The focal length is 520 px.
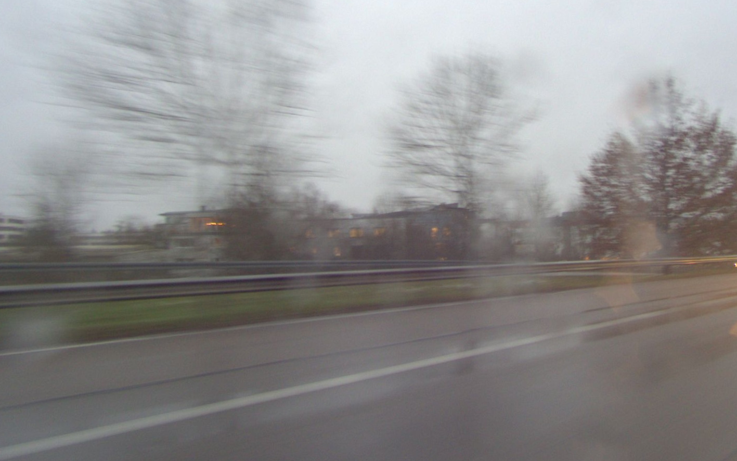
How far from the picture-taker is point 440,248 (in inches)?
1583

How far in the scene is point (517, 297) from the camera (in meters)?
12.2

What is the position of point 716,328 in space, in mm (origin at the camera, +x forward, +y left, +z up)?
(7959, -5670, -1537)

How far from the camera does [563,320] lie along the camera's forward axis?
890 centimetres

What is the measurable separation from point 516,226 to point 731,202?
22403 millimetres

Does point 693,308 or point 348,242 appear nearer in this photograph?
point 693,308

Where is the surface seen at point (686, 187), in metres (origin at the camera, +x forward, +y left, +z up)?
(28.23, -18.24, 2.40)

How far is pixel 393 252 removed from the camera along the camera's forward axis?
39.2 m

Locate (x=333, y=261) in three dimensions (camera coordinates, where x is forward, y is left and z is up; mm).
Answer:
(28563, 1844, -1672)

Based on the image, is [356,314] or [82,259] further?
[82,259]

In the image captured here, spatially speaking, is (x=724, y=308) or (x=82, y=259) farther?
(x=82, y=259)

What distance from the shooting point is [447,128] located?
16473 millimetres

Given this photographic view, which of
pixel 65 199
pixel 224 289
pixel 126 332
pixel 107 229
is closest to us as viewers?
pixel 126 332

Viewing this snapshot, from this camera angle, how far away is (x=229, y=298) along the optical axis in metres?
15.6

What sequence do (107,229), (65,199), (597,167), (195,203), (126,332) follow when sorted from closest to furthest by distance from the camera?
(126,332), (195,203), (65,199), (107,229), (597,167)

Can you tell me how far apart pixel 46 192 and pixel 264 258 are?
10514 millimetres

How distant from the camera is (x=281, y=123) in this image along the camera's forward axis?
1222cm

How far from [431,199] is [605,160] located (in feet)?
70.0

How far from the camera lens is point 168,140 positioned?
11279 mm

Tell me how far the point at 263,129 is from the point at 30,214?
16.2m

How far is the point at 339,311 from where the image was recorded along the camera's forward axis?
33.4 ft

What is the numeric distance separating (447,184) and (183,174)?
869 centimetres

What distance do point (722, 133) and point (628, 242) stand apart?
31.5 ft
